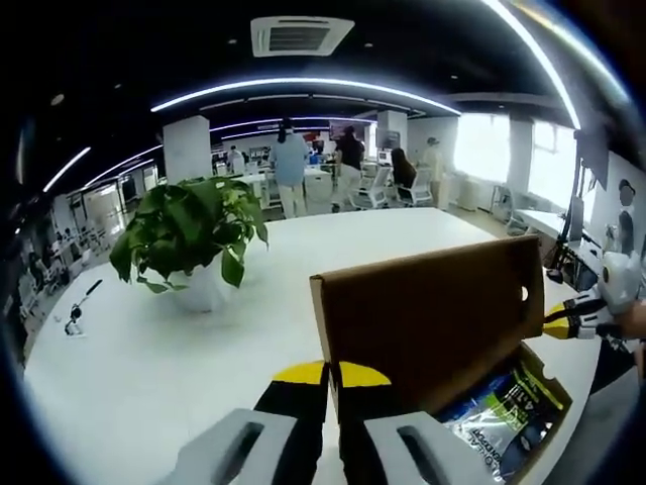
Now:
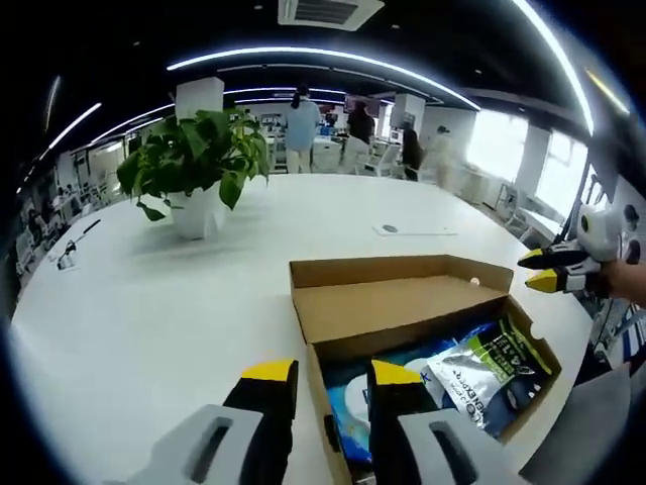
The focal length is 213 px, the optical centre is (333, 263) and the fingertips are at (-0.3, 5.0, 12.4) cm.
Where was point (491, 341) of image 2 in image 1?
[506, 393]
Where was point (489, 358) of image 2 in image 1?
[504, 410]
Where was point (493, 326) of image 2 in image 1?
[507, 378]
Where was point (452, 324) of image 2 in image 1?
[472, 387]
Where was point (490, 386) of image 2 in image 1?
[505, 437]
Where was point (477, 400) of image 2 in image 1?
[494, 452]
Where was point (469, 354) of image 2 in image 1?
[487, 412]
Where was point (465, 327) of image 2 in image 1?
[483, 385]
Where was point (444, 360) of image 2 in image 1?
[465, 423]
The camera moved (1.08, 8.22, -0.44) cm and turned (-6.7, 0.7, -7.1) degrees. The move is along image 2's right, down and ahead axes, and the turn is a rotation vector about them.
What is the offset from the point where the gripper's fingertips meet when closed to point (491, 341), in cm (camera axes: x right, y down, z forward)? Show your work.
Same point in image 1: (506, 393)
Lens distortion: too large to triangulate
Depth by eye ≈ 19.7 cm
Right of the camera ≈ 19.6 cm
Down from the camera ≈ 9.6 cm
From the fingertips = (right, down, depth) − fingertips = (19.6, 9.6, 19.7) − (-0.3, 5.0, 12.4) = (19.9, 4.6, 7.3) cm
Between the fingers? no
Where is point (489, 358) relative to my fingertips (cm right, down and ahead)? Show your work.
Same point in image 1: (504, 410)
Lens distortion: too large to triangulate
Depth by eye ≈ 17.8 cm
Right of the camera ≈ 18.0 cm
Down from the camera ≈ 10.9 cm
From the fingertips = (right, down, depth) − fingertips = (18.0, 10.9, 17.8) − (-0.3, 5.0, 12.4) = (18.3, 5.9, 5.4) cm
Between the fingers? no
